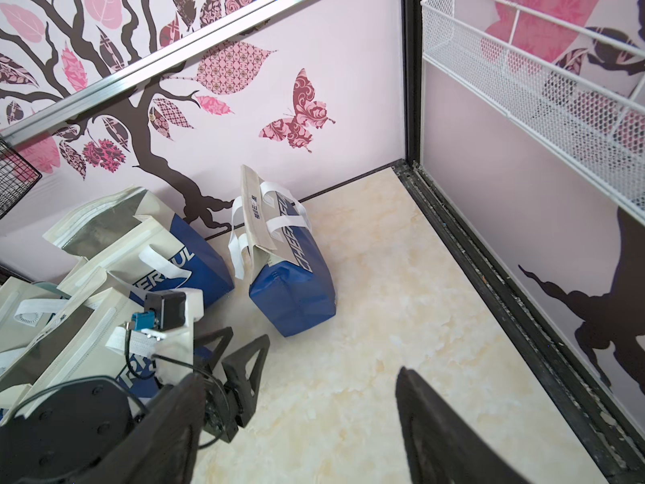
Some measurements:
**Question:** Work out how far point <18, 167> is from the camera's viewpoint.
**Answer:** Estimated at 511 mm.

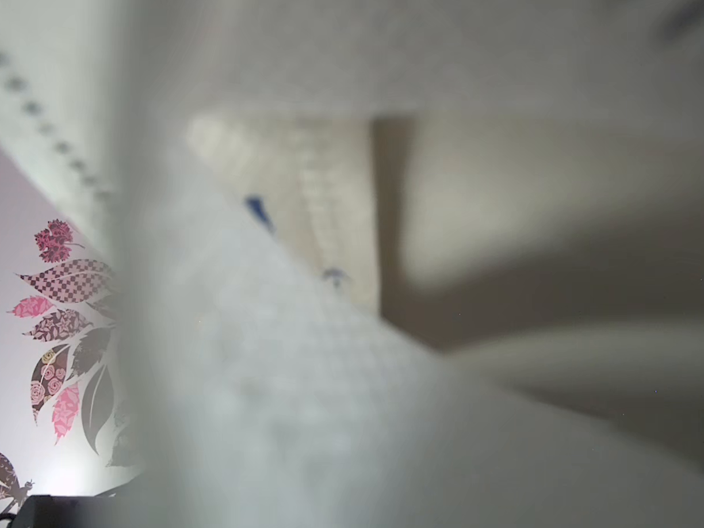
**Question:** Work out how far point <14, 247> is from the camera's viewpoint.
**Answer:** Estimated at 713 mm.

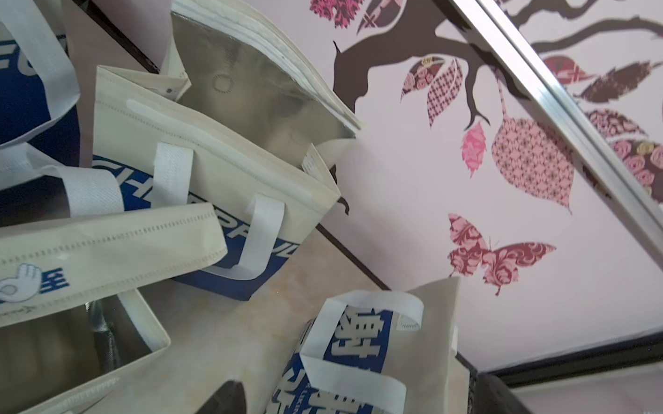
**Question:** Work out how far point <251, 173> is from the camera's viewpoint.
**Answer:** Estimated at 276 mm.

